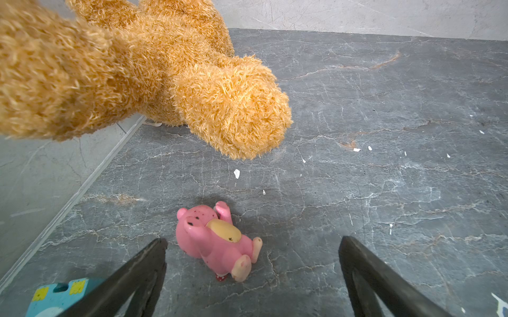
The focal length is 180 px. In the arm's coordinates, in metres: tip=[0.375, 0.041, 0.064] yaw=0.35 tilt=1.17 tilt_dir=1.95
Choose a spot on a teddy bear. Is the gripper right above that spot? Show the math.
Teddy bear: pixel (149, 60)
Spot straight below the gripper: (258, 269)
Gap right in the image ≈ -0.084 m
Gap up in the image ≈ 0.126 m
Image right, in the arm's axes = (cos(yaw), sin(yaw)) = (cos(0.35), sin(0.35)) = (0.939, 0.343)
Image up, in the arm's axes = (-sin(yaw), cos(yaw)) = (-0.343, 0.939)
Move = gap right × image right + gap up × image up = -0.084 × (0.939, 0.343) + 0.126 × (-0.343, 0.939) = (-0.122, 0.090) m
Target = tip + move = (0.375, 0.041) + (-0.122, 0.090) = (0.253, 0.131) m
Distance to move = √((-0.122)² + 0.090²) = 0.152 m
Lined up (within 0.02 m)? 0.152 ≥ 0.02, so no
